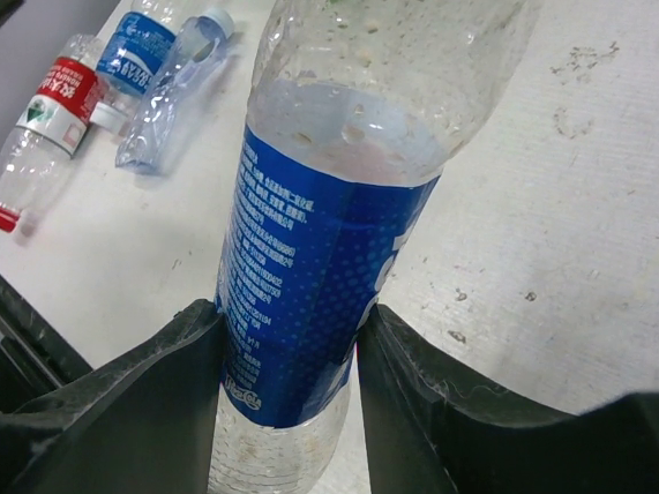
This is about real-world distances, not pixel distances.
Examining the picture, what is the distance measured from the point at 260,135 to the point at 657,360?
0.232m

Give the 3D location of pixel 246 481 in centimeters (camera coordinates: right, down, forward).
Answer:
(-2.6, 7.2, 15.2)

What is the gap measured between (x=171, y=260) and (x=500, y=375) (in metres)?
0.270

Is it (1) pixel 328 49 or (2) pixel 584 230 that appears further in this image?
(2) pixel 584 230

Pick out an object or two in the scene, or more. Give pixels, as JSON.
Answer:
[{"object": "crushed clear bottle", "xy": [172, 90]}]

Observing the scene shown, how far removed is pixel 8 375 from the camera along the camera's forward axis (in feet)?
1.401

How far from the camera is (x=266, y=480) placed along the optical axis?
15.1 centimetres

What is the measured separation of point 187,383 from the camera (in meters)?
0.097

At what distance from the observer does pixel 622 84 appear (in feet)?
1.000

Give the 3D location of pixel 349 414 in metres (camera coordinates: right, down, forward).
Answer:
(0.011, 0.098, 0.294)

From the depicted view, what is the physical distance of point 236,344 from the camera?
0.125 m

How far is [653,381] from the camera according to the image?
0.239m

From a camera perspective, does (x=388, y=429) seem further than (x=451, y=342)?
No

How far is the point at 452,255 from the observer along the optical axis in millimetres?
307

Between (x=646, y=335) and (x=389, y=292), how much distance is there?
0.134m

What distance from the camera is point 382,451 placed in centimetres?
11.2

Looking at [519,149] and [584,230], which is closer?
[584,230]

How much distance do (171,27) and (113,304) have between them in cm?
28.3
